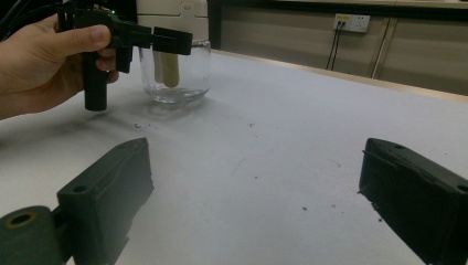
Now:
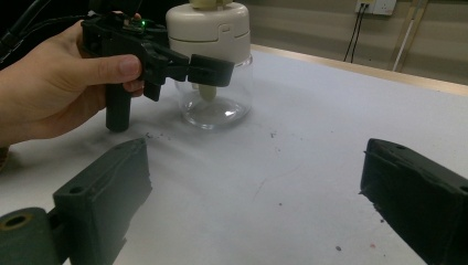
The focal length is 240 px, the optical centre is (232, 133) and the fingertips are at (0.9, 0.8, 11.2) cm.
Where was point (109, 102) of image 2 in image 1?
[86, 83]
